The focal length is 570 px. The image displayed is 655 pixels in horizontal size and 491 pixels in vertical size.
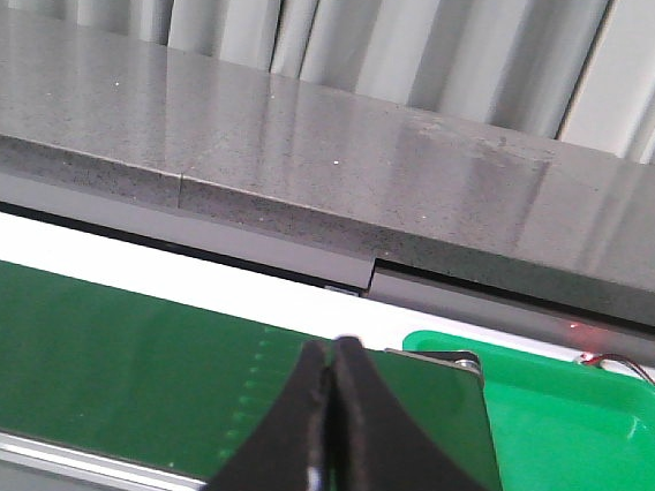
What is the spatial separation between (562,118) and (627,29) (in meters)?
0.191

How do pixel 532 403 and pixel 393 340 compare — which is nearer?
pixel 532 403

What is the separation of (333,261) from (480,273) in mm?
158

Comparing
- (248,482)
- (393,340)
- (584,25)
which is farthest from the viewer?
(584,25)

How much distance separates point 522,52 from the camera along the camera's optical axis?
3.534 ft

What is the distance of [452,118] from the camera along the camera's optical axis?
3.673ft

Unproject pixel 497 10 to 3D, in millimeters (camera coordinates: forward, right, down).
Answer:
(1059, 319, -440)

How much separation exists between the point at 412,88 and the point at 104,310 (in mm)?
850

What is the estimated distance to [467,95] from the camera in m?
1.140

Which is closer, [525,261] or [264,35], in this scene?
[525,261]

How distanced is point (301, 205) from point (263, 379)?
24.7 centimetres

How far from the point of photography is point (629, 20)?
3.375 ft

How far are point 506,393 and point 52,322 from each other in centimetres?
39.7

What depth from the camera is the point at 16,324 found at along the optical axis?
389 millimetres

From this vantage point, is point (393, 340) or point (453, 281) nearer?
point (393, 340)

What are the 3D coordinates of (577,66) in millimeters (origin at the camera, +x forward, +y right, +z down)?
(1084, 477, -343)

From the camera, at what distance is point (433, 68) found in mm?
1122

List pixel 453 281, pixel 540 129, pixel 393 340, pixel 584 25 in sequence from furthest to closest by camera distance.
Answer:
pixel 540 129 → pixel 584 25 → pixel 453 281 → pixel 393 340

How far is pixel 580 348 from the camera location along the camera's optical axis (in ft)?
2.109

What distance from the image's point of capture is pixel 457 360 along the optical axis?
0.459m

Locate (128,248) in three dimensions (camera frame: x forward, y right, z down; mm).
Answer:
(630, -220, 3)

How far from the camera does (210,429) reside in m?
0.346

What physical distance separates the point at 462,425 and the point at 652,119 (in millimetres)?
955
